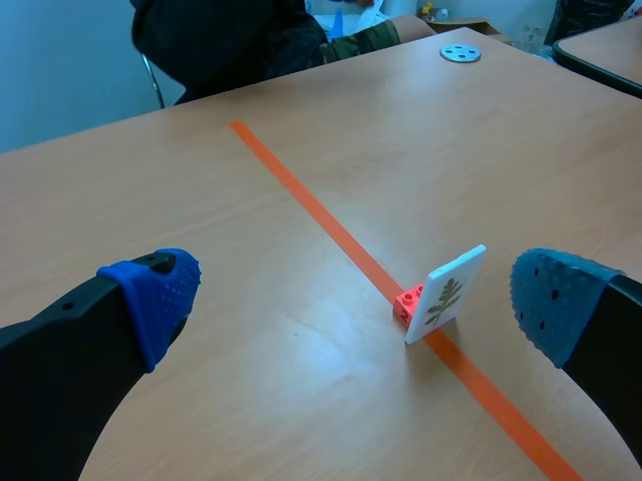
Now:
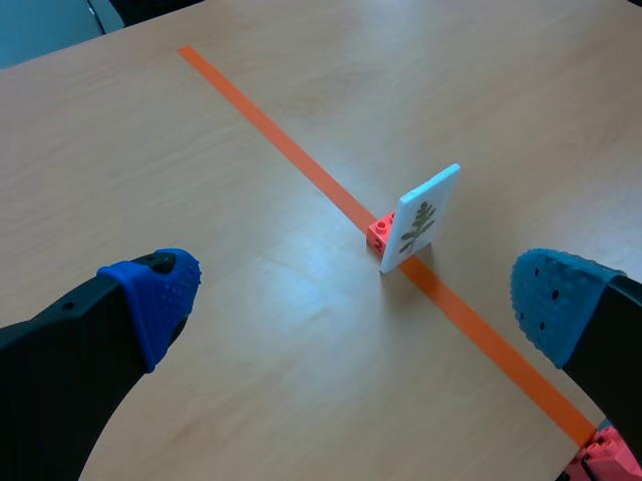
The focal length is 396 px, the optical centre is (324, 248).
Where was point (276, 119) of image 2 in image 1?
[313, 190]
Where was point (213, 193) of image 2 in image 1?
[250, 255]
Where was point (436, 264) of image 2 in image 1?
[460, 338]
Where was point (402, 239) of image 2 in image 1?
[428, 312]
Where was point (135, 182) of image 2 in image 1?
[180, 239]
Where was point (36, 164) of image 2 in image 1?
[93, 217]
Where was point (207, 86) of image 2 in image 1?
[252, 157]
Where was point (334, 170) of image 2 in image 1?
[364, 241]
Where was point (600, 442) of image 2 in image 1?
out of view
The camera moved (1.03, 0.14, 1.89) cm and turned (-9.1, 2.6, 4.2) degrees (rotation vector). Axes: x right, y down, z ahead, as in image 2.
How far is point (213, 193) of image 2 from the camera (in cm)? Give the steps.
In image 1: (250, 255)
Lens distortion: small
Without the rotation = (250, 255) rotated by (9.1, -2.6, -4.2) degrees = (229, 198)
Disparity in x = 229 − 213 = 16 px
Pixels from centre = 229 − 324 = -95 px
Depth = (focal length × move right − pixels from centre × move ahead) / disparity = (396 × 1.03 − (-95) × 1.89) / 16 = (407.88 − (-179.55)) / 16 = 587.43 / 16 = 36.7 cm
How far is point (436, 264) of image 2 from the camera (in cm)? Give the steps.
In image 1: (460, 338)
Lens distortion: small
Without the rotation = (460, 338) rotated by (9.1, -2.6, -4.2) degrees = (441, 264)
Disparity in x = 441 − 436 = 5 px, too small to triangulate
Depth by eye ≈ 33.0 cm
